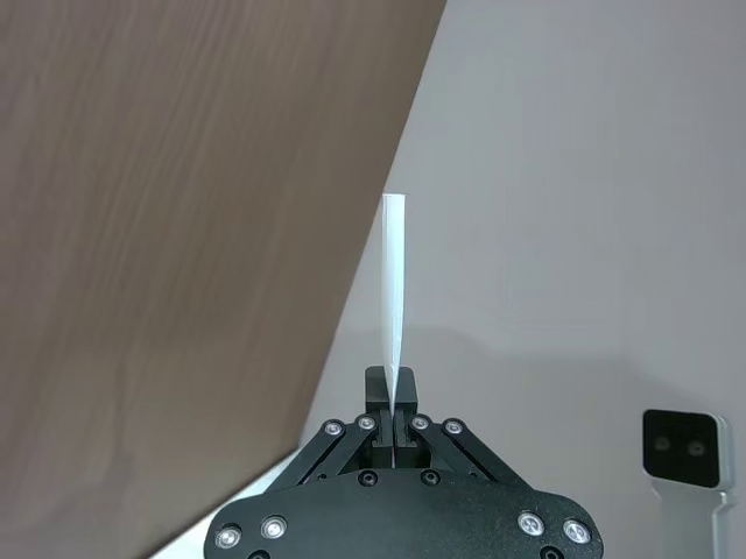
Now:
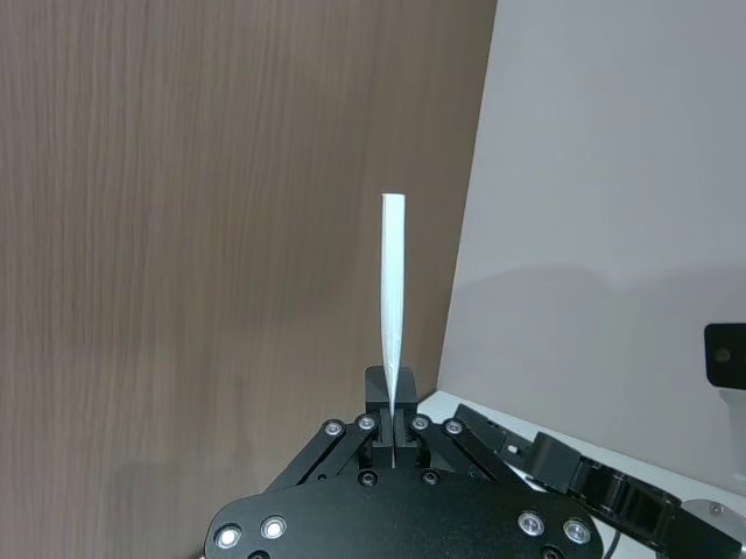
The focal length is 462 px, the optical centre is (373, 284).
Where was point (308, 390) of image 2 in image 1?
[165, 442]
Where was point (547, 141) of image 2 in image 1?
[460, 199]
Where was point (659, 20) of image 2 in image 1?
[574, 115]
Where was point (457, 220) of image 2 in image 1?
[356, 261]
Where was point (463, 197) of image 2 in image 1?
[366, 237]
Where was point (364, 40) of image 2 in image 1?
[325, 29]
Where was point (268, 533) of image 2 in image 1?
on the gripper
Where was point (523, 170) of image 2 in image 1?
[432, 223]
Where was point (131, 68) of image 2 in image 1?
out of view
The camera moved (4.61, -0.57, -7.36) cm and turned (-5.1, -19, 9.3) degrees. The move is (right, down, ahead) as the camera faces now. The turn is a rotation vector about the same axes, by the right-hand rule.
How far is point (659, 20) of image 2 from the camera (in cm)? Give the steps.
In image 1: (574, 115)
Lens distortion: small
Corrected for the turn = (574, 115) rotated by (5.1, 19, -9.3) degrees = (765, -35)
Shift in x = 765 − 659 = 106 px
Pixels from centre = 765 − 373 = 392 px
Depth = (focal length × move right − pixels from centre × move ahead) ÷ shift = (462 × 4.61 − 392 × (-7.36)) ÷ 106 = (2129.82 − (-2885.12)) ÷ 106 = 5014.94 ÷ 106 = 47.3 cm
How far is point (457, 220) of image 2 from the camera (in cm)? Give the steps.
In image 1: (356, 261)
Lens distortion: small
Corrected for the turn = (356, 261) rotated by (5.1, 19, -9.3) degrees = (506, 208)
Shift in x = 506 − 457 = 49 px
Pixels from centre = 506 − 373 = 133 px
Depth = (focal length × move right − pixels from centre × move ahead) ÷ shift = (462 × 4.61 − 133 × (-7.36)) ÷ 49 = (2129.82 − (-978.88)) ÷ 49 = 3108.7 ÷ 49 = 63.4 cm
